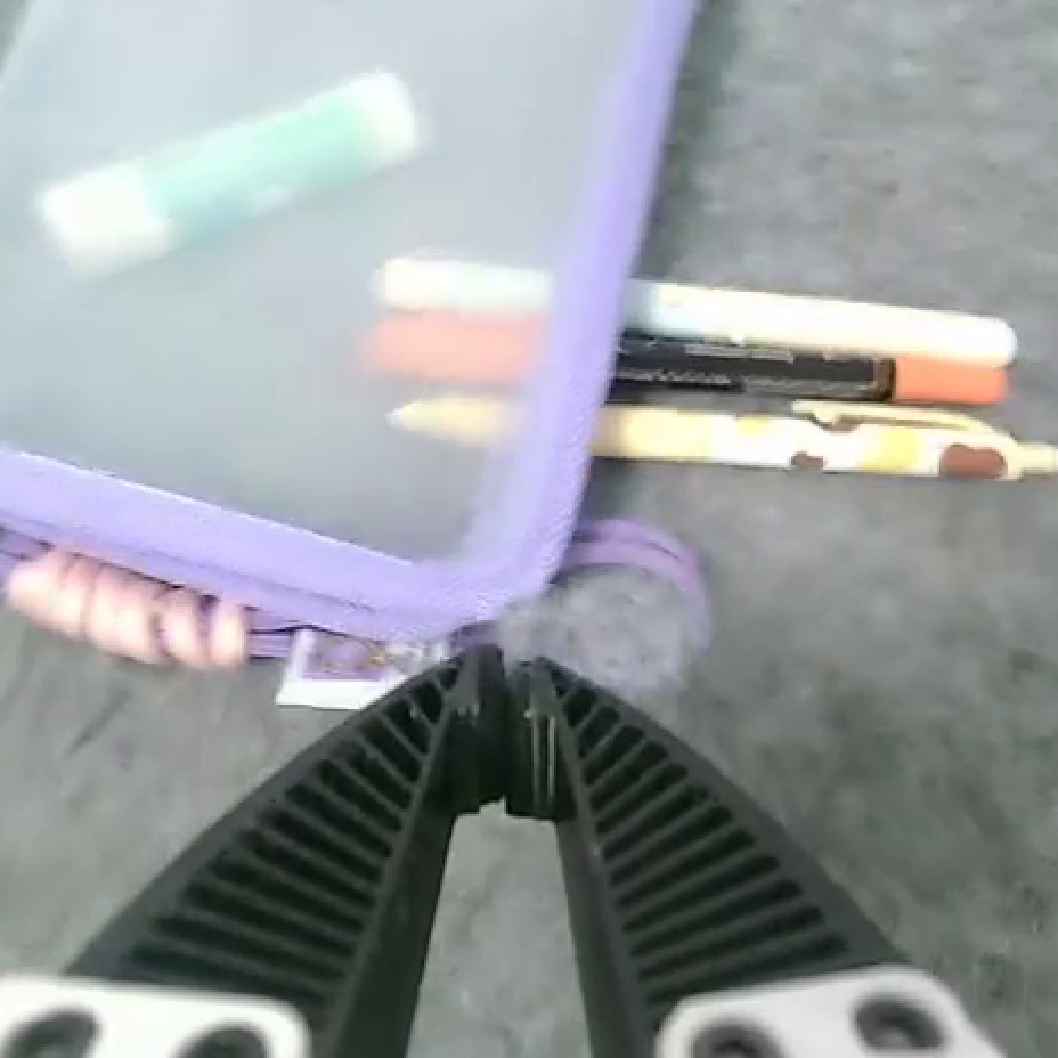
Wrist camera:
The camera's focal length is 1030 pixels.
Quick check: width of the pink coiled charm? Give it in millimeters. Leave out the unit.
16

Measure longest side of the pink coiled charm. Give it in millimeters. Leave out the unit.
49

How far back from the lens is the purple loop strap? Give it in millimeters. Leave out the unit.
218

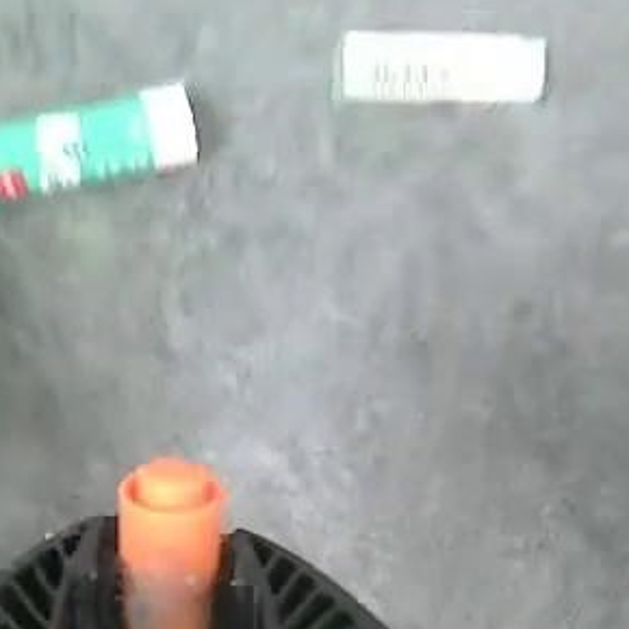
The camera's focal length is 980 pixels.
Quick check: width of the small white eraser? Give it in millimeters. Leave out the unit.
23

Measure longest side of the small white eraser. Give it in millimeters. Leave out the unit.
69

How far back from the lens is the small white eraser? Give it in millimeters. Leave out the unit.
309

